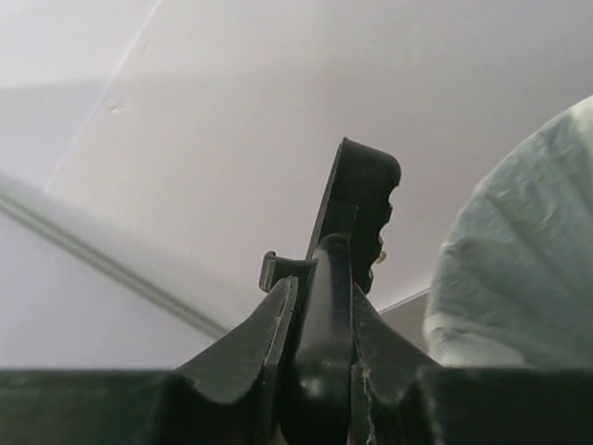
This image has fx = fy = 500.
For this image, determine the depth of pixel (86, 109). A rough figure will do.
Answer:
0.78m.
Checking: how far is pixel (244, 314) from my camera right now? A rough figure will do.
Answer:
1.06m.
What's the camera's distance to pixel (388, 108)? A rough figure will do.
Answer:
0.64m.
